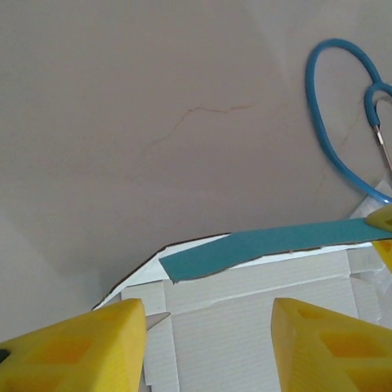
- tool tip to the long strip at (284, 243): 5.7 centimeters
